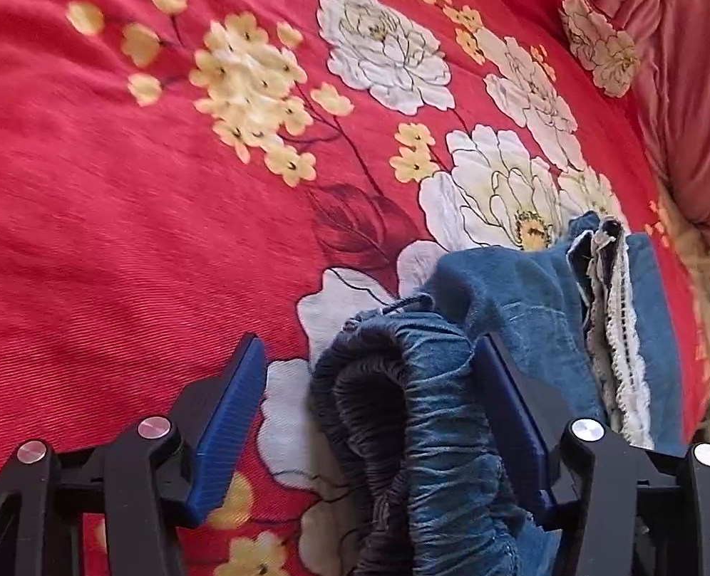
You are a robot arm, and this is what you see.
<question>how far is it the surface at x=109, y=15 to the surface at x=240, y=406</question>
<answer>Approximately 0.156 m.</answer>
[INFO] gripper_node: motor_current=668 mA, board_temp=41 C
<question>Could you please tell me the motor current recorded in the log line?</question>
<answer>The recorded motor current is 668 mA.</answer>
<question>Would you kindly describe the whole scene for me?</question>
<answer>A black gripper with blue pads on its two fingers is positioned around a folded blue garment with a gathered edge and some white lacy trim. The garment rests on red fabric printed with large white flowers and small yellow ones. Some pink fabric is visible at the upper right.</answer>
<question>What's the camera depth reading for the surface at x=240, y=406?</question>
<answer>About 0.097 m.</answer>
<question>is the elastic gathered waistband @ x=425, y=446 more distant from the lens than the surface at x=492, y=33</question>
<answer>no</answer>
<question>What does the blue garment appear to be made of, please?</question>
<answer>It appears to be made of denim or a similar woven fabric.</answer>
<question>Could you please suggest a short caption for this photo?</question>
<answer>Gripper reaching for folded clothing</answer>
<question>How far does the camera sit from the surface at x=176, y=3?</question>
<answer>It's 0.152 m away.</answer>
